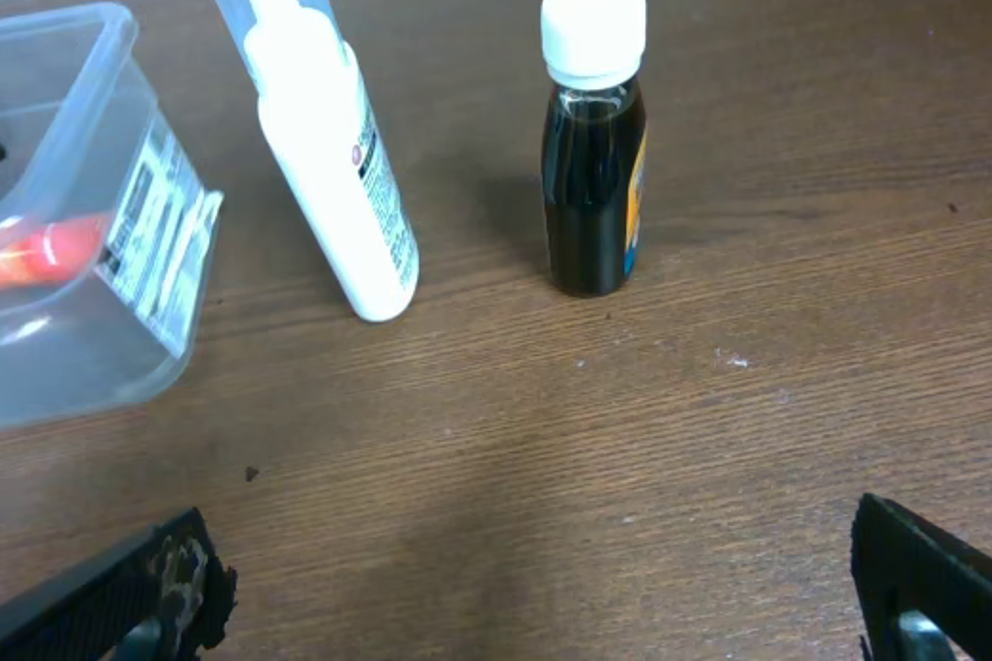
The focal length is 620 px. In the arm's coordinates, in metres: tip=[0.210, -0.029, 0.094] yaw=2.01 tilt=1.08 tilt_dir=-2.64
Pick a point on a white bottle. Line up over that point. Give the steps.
White bottle: at (315, 111)
Going straight down, the gripper lands at: (547, 652)
Error right in the picture ≈ -0.059 m
Error up in the picture ≈ 0.128 m
Picture right, in the arm's axes = (cos(yaw), sin(yaw)) = (cos(2.01), sin(2.01)) = (-0.425, 0.905)
Picture up, in the arm's axes = (-sin(yaw), cos(yaw)) = (-0.905, -0.425)
Move = error right · picture right + error up · picture up = -0.059 · (-0.425, 0.905) + 0.128 · (-0.905, -0.425) = (-0.091, -0.108) m
New position = tip + move = (0.210, -0.029) + (-0.091, -0.108) = (0.119, -0.137) m
Length of the move = √((-0.091)² + (-0.108)²) = 0.141 m
Lined up before moving (within 0.02 m)? 0.141 ≥ 0.02, so no
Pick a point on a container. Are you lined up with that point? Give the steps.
Container: at (44, 340)
Going straight down, the gripper lands at: (547, 652)
Error right in the picture ≈ -0.177 m
Error up in the picture ≈ 0.096 m
Picture right, in the arm's axes = (cos(yaw), sin(yaw)) = (cos(2.01), sin(2.01)) = (-0.425, 0.905)
Picture up, in the arm's axes = (-sin(yaw), cos(yaw)) = (-0.905, -0.425)
Move = error right · picture right + error up · picture up = -0.177 · (-0.425, 0.905) + 0.096 · (-0.905, -0.425) = (-0.012, -0.201) m
New position = tip + move = (0.210, -0.029) + (-0.012, -0.201) = (0.198, -0.230) m
Length of the move = √((-0.012)² + (-0.201)²) = 0.201 m
Lined up (within 0.02 m)? 0.201 ≥ 0.02, so no
